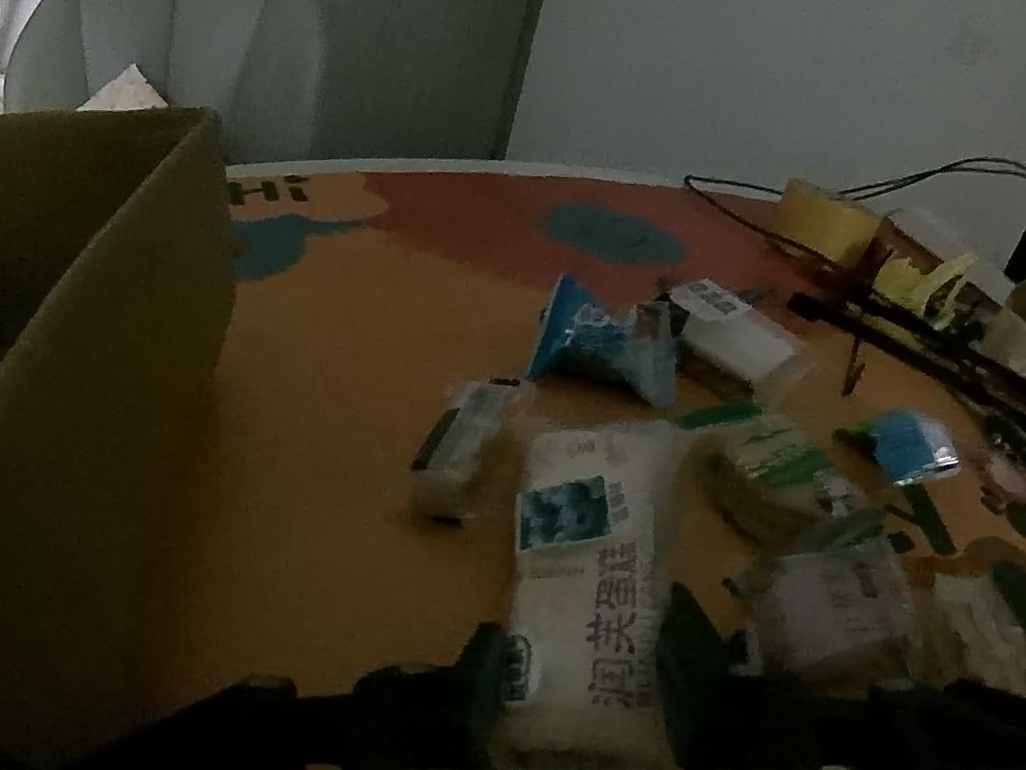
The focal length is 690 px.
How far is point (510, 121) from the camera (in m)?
1.81
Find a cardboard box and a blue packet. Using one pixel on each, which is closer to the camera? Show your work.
Cardboard box: at (43, 265), depth ~ 18.6 cm
Blue packet: at (581, 340), depth ~ 26.4 cm
Compare the depths: 18.6 < 26.4
Closer: cardboard box
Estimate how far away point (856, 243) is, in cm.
46.2
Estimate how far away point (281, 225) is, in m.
0.33
